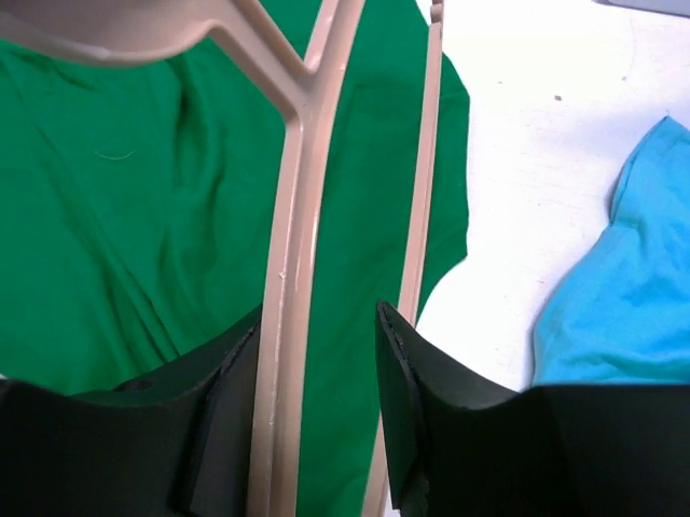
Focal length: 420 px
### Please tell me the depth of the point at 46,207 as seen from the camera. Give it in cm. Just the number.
32.3

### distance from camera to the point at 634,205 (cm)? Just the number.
34.0

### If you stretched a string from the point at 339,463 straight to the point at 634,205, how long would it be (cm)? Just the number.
30.7

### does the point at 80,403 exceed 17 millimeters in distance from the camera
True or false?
true

